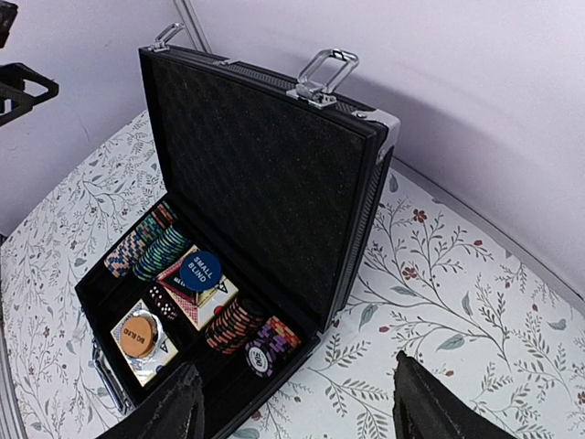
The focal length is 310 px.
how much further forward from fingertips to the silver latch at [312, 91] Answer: Something like 11 cm.
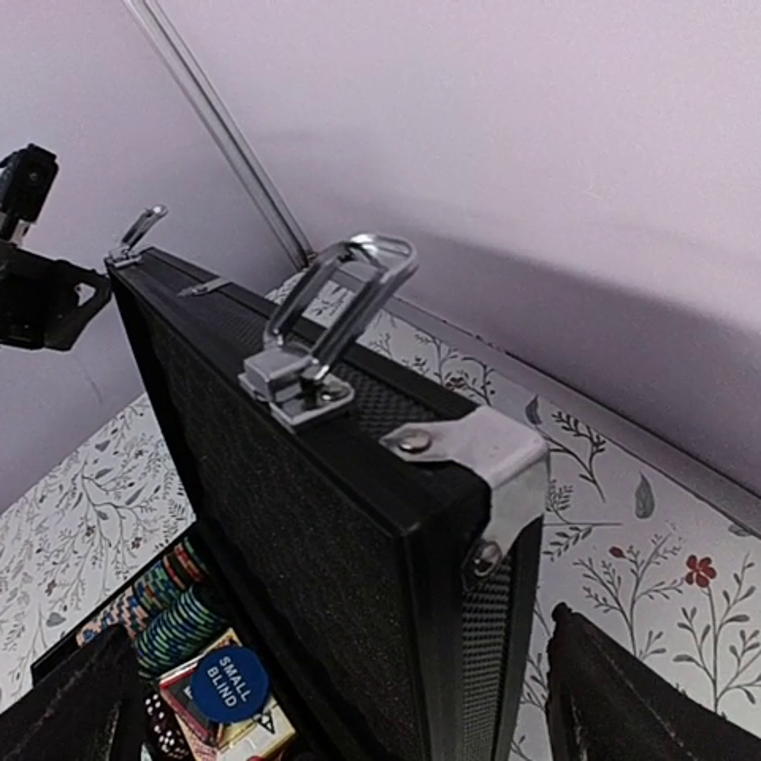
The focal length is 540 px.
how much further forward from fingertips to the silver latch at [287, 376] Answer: Something like 3 cm.
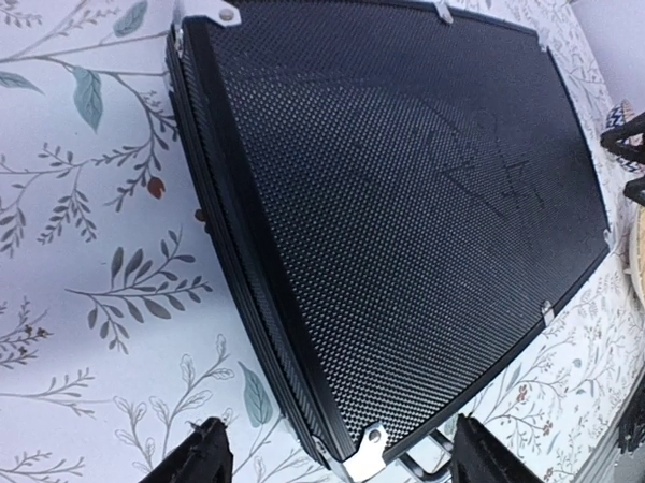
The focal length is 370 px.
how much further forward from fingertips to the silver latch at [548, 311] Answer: Something like 10 cm.
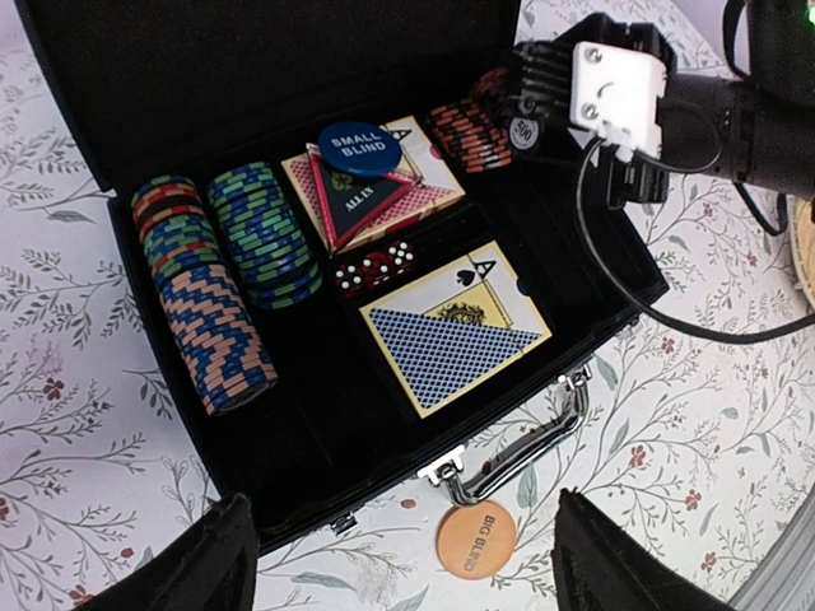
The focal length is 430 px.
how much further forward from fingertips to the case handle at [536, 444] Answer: Something like 11 cm.
